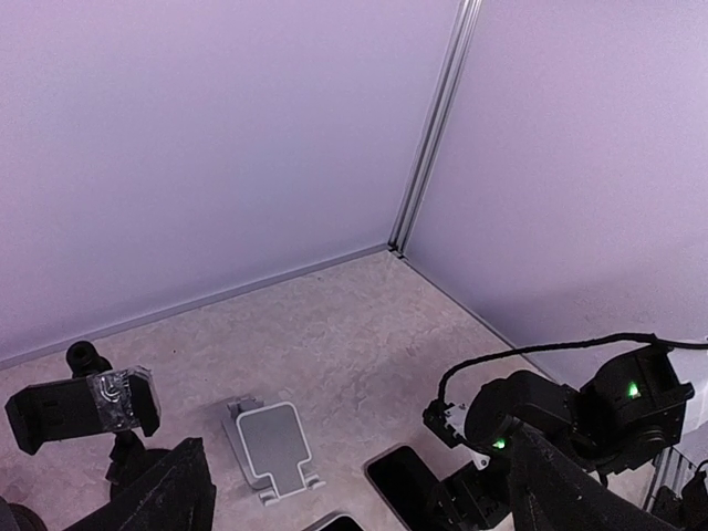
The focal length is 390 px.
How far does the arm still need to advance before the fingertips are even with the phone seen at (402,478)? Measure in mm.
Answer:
200 mm forward.
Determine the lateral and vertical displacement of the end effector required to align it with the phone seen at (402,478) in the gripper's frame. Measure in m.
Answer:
Move the gripper 0.056 m right and 0.321 m down.
